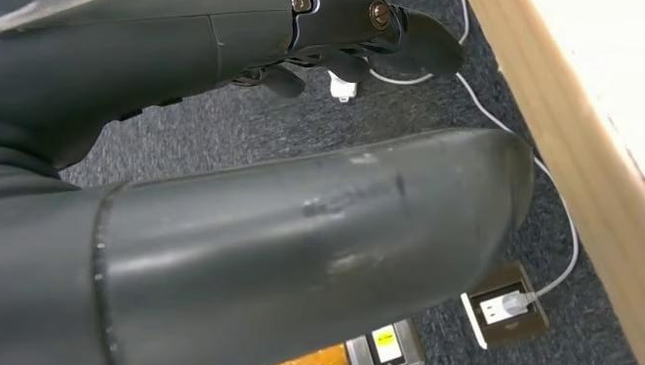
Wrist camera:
**Question:** Depth reading at the point at (260, 119)? Use metres.
**Answer:** It's about 0.878 m away.

**Question:** At what distance from the camera does the point at (599, 307) appear? Use metres.
**Answer:** Around 0.631 m.

**Question:** Depth ordering question: the point at (581, 348) in front of the point at (345, 116) relative to the camera? (Y/N)
**Answer:** Y.

**Question:** Depth estimate for the point at (550, 201), please. Use metres.
**Answer:** It's 0.706 m away.

